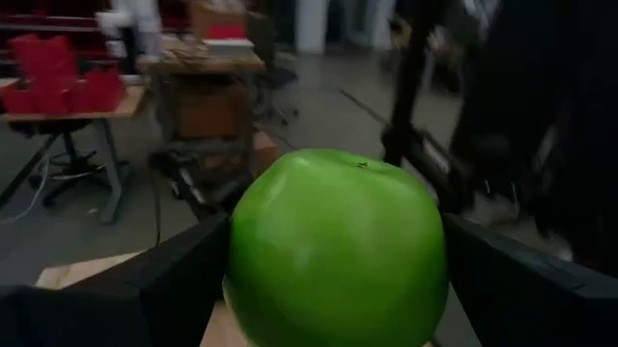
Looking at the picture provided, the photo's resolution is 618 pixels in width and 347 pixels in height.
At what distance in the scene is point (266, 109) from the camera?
3697 mm

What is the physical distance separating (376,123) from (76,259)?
9.755 ft

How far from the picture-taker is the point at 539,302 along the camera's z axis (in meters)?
0.065

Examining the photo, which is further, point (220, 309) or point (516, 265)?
point (220, 309)

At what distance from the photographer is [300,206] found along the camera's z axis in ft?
0.281

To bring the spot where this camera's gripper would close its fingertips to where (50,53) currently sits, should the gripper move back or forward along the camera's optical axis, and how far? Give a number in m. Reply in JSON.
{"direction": "forward", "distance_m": 1.449}

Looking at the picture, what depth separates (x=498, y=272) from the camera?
77 millimetres

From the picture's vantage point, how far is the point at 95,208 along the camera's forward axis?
224.4 centimetres

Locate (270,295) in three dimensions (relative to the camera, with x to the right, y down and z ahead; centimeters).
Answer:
(-1.1, 3.2, 8.4)

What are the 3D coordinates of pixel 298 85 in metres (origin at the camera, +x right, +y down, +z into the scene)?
(-0.179, -1.317, 4.506)

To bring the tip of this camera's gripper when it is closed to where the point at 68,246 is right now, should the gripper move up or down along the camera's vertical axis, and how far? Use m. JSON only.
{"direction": "down", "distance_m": 0.413}

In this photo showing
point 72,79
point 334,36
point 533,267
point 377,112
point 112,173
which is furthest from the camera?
point 334,36

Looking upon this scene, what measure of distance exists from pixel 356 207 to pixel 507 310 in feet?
0.142

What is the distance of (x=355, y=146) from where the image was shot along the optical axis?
10.061 feet

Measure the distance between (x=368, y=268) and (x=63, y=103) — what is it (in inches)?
84.47

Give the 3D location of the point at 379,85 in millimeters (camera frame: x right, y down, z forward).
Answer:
(1050, -1398, 4775)

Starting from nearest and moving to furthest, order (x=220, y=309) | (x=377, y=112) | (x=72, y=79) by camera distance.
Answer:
(x=220, y=309)
(x=72, y=79)
(x=377, y=112)

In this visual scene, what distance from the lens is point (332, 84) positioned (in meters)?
4.655

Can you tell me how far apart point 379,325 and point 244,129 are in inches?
96.01

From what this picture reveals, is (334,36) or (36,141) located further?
(334,36)

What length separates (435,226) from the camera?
0.092m

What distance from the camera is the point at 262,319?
8.6cm

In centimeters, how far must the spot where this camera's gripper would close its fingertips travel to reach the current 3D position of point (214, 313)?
65.0

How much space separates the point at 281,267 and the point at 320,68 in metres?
5.350

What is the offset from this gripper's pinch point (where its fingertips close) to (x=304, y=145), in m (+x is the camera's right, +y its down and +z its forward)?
(-0.074, -0.324, 2.919)

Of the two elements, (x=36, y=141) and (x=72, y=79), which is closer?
(x=72, y=79)

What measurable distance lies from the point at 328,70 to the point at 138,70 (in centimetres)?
348.8
